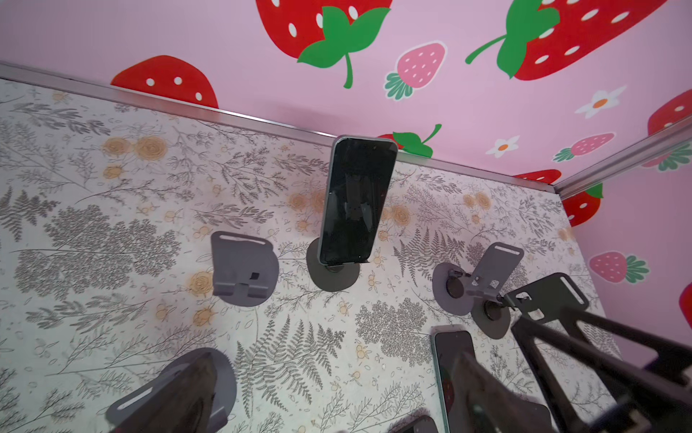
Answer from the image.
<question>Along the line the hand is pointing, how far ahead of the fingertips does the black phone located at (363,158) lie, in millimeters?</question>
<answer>186 mm</answer>
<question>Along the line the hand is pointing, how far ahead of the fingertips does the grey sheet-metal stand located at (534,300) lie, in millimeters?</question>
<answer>211 mm</answer>
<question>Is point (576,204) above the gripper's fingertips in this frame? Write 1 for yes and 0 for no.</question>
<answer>1</answer>
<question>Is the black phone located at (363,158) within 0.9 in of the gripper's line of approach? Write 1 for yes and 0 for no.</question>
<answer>0</answer>
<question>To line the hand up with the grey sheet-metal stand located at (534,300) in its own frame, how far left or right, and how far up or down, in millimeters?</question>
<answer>right by 298 mm; down by 163 mm</answer>
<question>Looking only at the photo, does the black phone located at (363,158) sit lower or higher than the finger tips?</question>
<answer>higher</answer>
